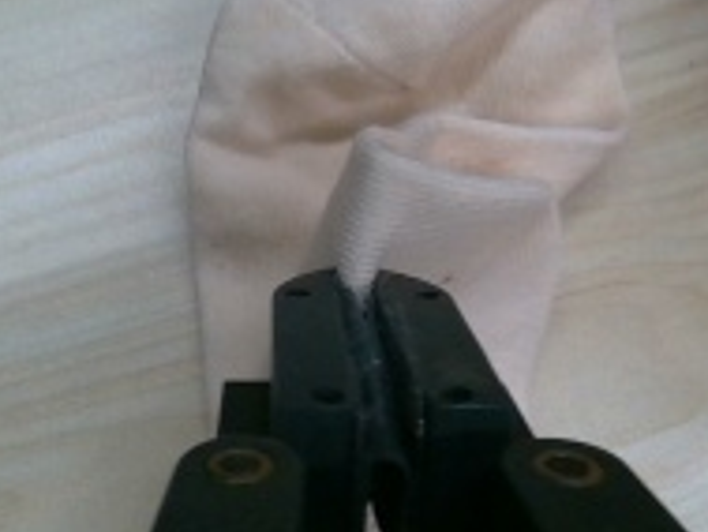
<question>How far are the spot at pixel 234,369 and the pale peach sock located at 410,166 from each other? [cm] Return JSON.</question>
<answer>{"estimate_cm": 4.8}</answer>
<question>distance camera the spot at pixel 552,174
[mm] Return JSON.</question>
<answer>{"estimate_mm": 150}</answer>
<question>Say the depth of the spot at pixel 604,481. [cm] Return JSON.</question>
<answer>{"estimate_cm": 7.4}</answer>
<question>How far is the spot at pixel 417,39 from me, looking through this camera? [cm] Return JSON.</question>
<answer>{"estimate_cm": 13.7}</answer>
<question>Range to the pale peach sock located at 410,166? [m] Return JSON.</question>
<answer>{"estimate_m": 0.120}</answer>
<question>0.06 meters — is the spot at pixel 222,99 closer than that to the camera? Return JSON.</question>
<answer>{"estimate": false}</answer>
